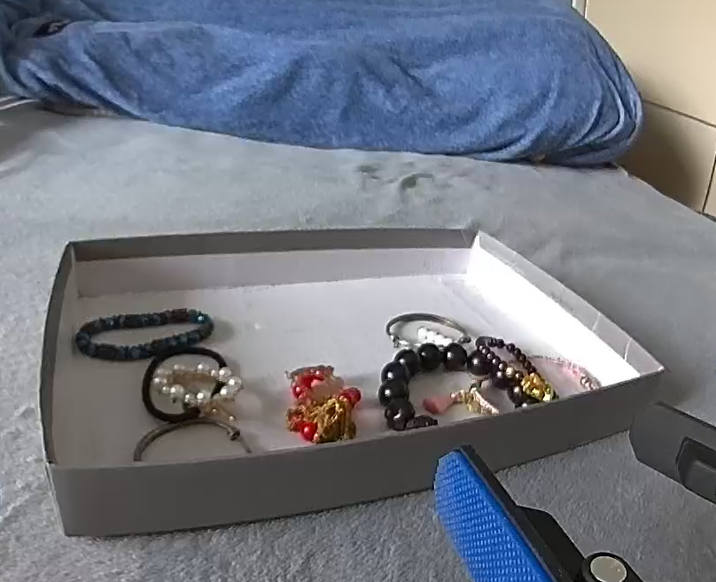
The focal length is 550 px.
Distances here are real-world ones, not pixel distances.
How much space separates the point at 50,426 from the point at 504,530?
0.474 ft

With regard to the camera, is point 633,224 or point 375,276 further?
point 633,224

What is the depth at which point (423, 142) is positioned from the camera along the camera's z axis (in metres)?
0.959

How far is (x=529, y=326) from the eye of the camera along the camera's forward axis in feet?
1.180

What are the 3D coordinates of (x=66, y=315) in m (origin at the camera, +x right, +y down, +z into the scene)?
(-0.146, 0.012, 0.246)

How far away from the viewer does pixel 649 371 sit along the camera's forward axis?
10.69 inches

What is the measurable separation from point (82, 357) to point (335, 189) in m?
0.383

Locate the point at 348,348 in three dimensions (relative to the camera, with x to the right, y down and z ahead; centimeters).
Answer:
(-0.5, 3.1, 30.0)

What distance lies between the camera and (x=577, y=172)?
0.998m

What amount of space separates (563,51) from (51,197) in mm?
983

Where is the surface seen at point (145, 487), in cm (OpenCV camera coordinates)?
(-6.3, 6.1, 15.0)

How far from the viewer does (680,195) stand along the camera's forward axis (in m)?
1.501

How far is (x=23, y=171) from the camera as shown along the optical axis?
19.91 inches

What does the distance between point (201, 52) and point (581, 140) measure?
737 millimetres

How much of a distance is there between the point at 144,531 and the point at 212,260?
0.644 feet

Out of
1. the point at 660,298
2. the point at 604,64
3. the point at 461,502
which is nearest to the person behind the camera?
the point at 461,502

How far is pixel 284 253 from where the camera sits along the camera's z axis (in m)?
0.348

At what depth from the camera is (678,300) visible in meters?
0.480

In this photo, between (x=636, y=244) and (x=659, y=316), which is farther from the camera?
(x=636, y=244)

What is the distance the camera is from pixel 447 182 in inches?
28.13

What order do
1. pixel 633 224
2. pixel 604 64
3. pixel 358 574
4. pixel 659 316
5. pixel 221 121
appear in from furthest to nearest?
pixel 604 64 → pixel 221 121 → pixel 633 224 → pixel 659 316 → pixel 358 574

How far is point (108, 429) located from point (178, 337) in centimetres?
7.3

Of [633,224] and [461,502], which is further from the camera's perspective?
[633,224]
